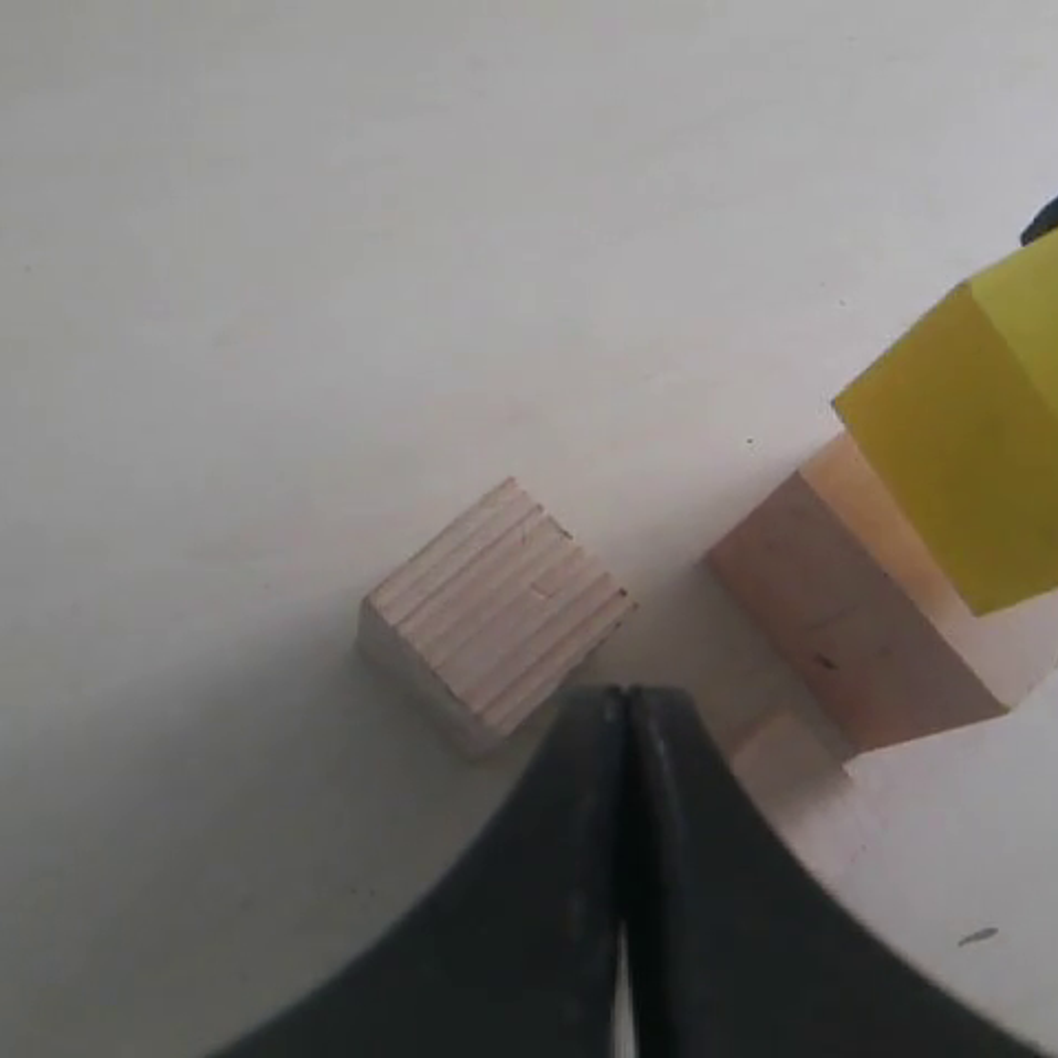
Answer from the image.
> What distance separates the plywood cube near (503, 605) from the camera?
0.269 m
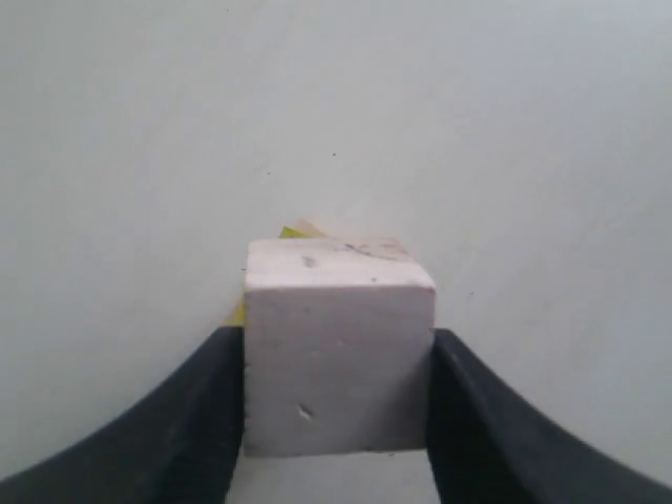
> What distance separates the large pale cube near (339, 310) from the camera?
0.106 m
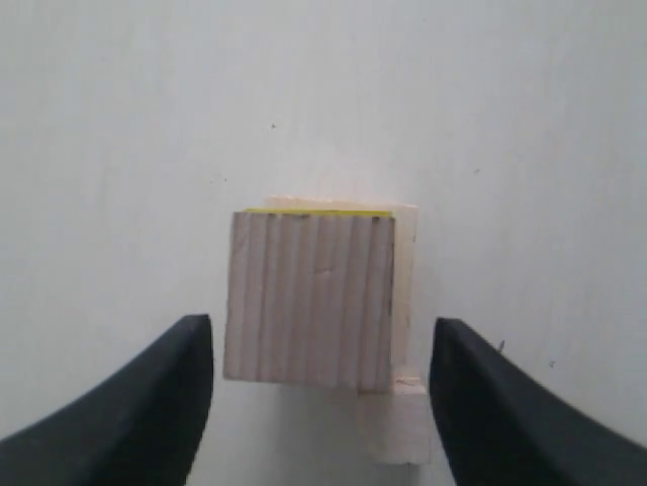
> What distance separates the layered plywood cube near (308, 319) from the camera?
0.144 m
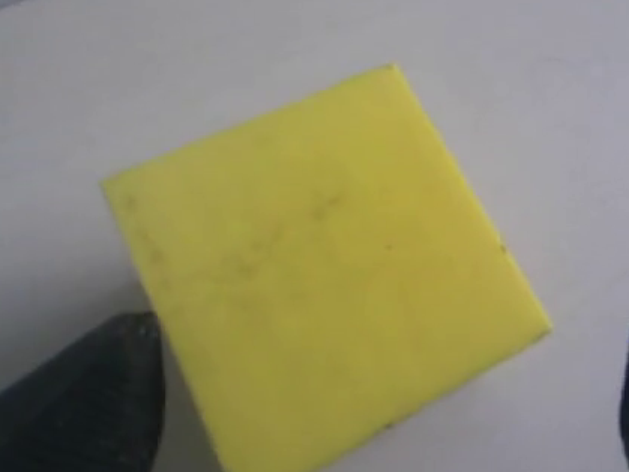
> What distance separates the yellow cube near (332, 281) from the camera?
0.126 m
